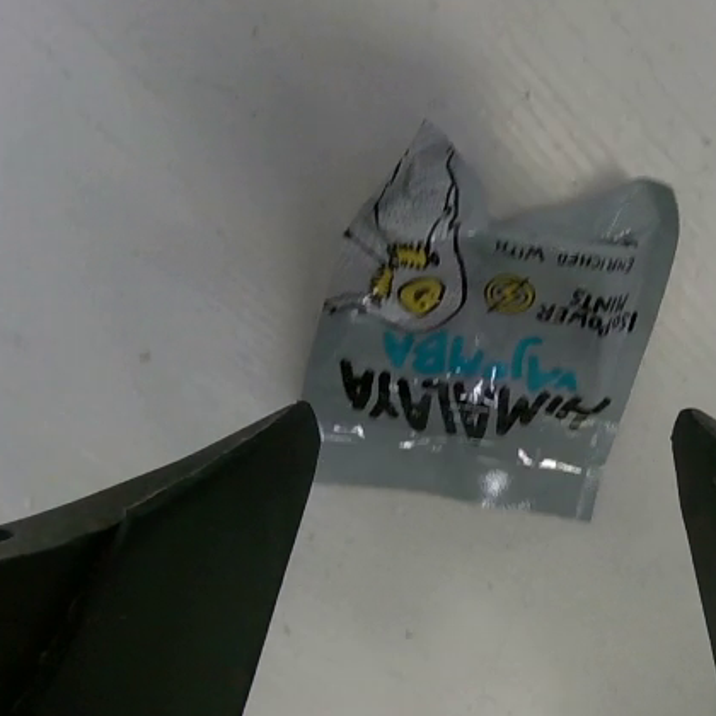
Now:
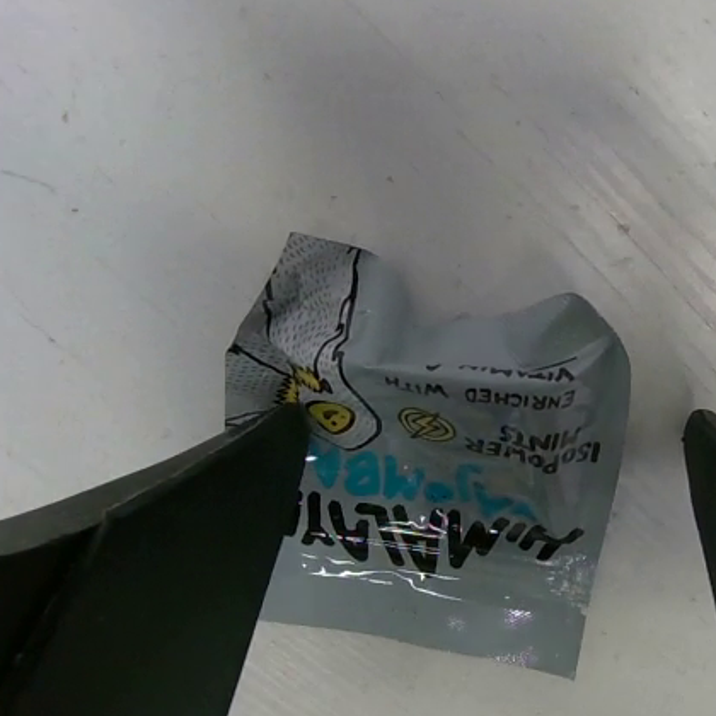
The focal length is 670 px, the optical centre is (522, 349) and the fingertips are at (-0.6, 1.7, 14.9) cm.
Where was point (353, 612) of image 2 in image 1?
[405, 475]
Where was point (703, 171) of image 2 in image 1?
out of view
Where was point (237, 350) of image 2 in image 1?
[349, 235]
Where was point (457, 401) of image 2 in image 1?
[549, 264]
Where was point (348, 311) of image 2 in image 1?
[455, 194]
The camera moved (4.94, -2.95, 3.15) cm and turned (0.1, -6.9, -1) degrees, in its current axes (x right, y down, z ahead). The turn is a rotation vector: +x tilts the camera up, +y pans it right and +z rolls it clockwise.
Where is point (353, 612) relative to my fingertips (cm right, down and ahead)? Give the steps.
Same point in image 1: (405, 475)
Lens distortion: small
Corrected for the turn = (405, 475) rotated by (-0.1, 6.9, 1) degrees = (485, 473)
Shift in y = 473 - 612 = -139 px
Pixels from centre = 473 - 349 = 124 px
Depth = (focal length · move down - pixels from centre · move ahead) / shift = (670 · (-2.95) - 124 · 3.15) / (-139) = (-1976.5 - 390.6) / (-139) = -2367.1 / (-139) = 17.0 cm
Right of the camera = (x - centre x) · depth / focal length = (353 - 522) · 17.0 / 670 = -4.3 cm
Down from the camera = (y - centre y) · depth / focal length = (612 - 349) · 17.0 / 670 = 6.7 cm
From the fingertips = (right, down, depth) - fingertips = (-4.3, 6.7, 17.0) - (-0.6, 1.7, 14.9) = (-3.7, 5.0, 2.1) cm
Between the fingers? no
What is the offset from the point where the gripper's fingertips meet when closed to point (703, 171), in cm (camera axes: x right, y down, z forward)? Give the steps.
Same point in image 1: out of view, so can't triangulate
Depth by eye ≈ 13.4 cm
Right of the camera = (x - centre x) · depth / focal length = (703 - 522) · 13.4 / 670 = 3.6 cm
Down from the camera = (y - centre y) · depth / focal length = (171 - 349) · 13.4 / 670 = -3.6 cm
From the fingertips = (right, down, depth) - fingertips = (3.6, -3.6, 13.4) - (-0.6, 1.7, 14.9) = (4.2, -5.3, -1.5) cm
Between the fingers? no
